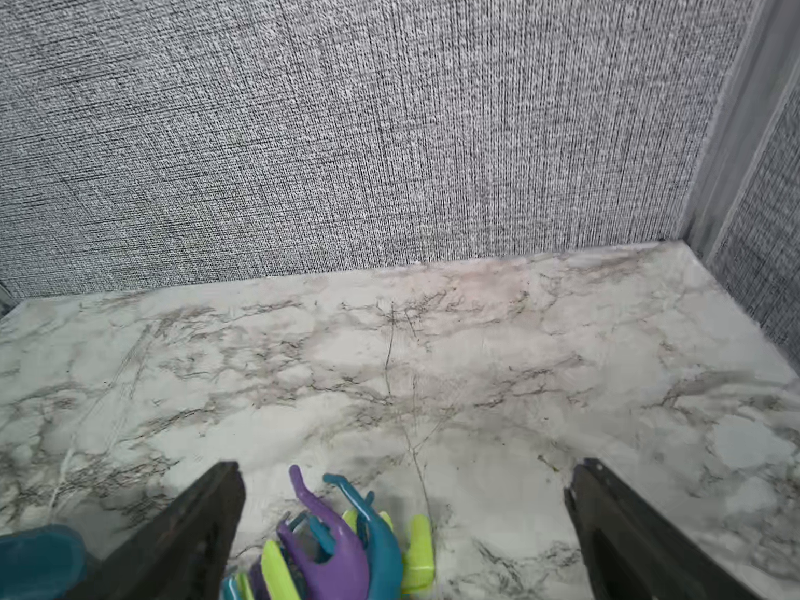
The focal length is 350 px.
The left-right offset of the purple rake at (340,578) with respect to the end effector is 5 cm to the left.
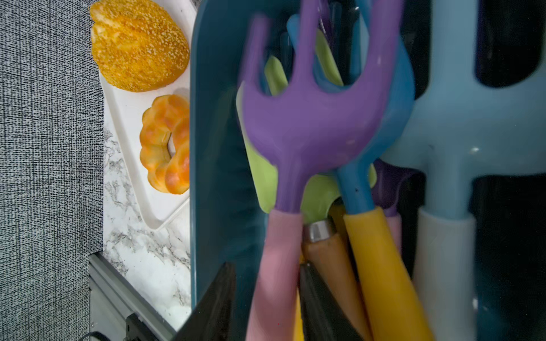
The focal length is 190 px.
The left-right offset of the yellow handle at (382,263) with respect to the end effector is 5 cm to the right.
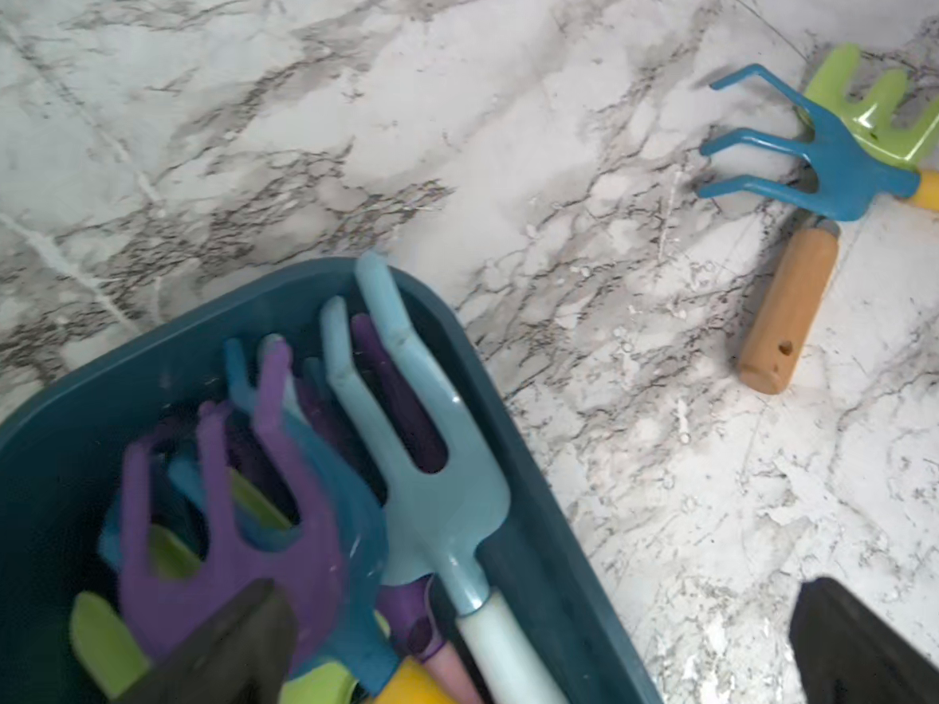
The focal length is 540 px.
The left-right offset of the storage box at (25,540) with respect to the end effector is 16 cm to the left.
